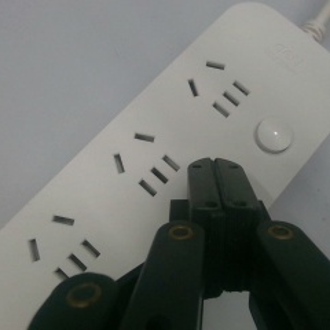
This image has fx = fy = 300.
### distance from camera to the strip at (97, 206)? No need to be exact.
approx. 11 centimeters

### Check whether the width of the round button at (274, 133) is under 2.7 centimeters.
yes

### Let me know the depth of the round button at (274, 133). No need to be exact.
approx. 12 centimeters

